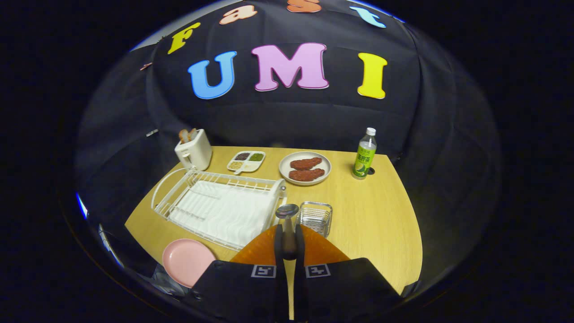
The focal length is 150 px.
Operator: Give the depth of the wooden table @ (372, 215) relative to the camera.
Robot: 37.0 cm
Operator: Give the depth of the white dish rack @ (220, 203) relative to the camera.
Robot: 42.9 cm
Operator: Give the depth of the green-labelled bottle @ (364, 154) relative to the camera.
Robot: 43.8 cm
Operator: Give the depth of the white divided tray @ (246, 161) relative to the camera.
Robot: 62.6 cm
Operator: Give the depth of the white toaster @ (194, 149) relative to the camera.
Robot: 52.0 cm
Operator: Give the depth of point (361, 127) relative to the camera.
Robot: 68.6 cm
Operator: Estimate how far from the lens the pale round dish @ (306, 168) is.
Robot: 56.4 cm
